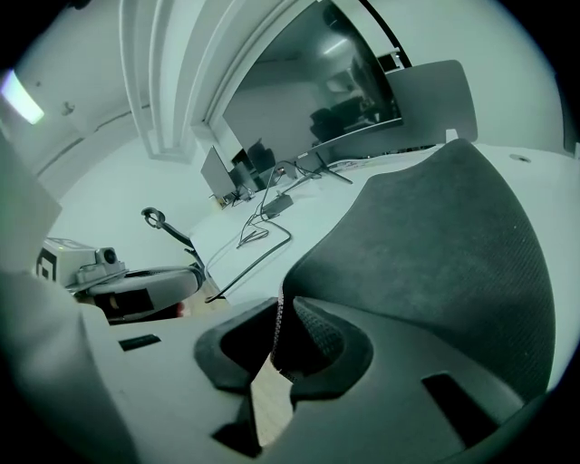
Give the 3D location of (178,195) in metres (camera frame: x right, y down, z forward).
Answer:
(-1.638, -0.503, 1.729)

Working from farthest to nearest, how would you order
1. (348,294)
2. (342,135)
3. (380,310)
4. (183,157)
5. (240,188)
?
(183,157), (240,188), (342,135), (348,294), (380,310)

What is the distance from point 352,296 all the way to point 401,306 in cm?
4.7

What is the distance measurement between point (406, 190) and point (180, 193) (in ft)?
8.01

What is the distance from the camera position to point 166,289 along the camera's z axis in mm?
86

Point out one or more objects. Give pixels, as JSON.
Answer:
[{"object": "mat", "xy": [436, 244]}]

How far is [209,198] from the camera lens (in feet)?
4.69

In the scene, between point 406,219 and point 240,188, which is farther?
point 240,188

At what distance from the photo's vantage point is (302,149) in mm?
425

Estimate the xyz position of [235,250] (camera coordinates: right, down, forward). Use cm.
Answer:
(-13.4, 5.7, 33.7)

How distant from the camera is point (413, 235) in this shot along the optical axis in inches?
4.88

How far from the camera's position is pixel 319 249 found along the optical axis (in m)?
0.18

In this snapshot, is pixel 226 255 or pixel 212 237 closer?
pixel 226 255

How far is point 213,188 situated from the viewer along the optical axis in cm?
130.9

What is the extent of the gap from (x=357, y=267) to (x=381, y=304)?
44mm

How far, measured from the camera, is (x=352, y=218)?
19.7 centimetres

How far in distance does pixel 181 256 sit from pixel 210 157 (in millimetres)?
1637

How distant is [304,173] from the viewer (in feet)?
2.07
